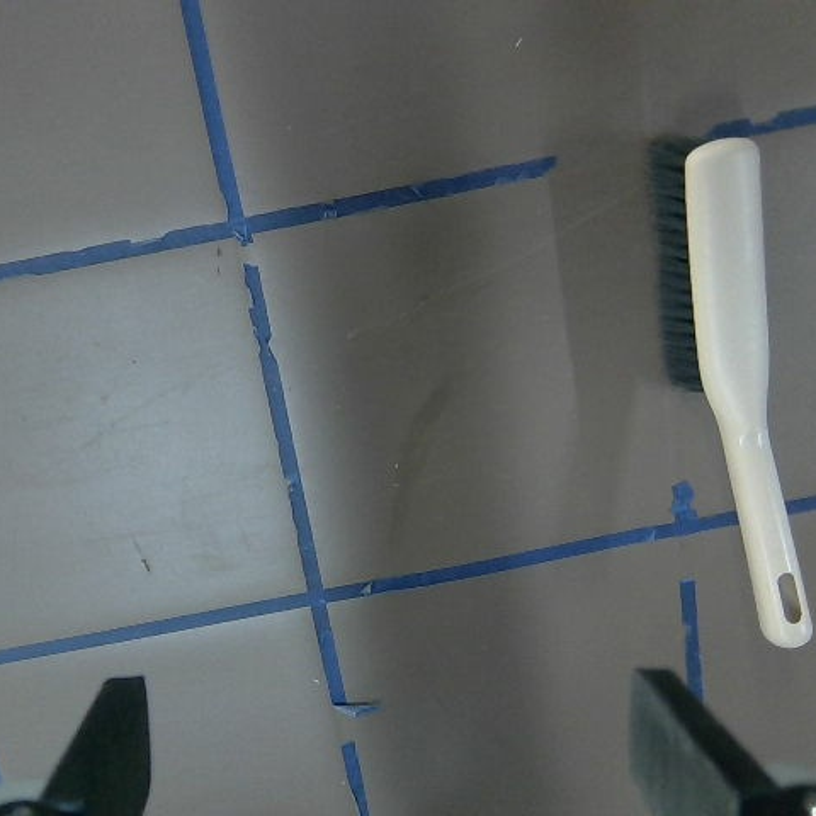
From the jaws, how far left or right is the brush handle at column 719, row 169?
Options: 194 mm right | 194 mm left
194 mm right

My hand camera: how far up or down to the brush handle at column 719, row 169 from my aim?
Options: 156 mm down | 156 mm up
156 mm up

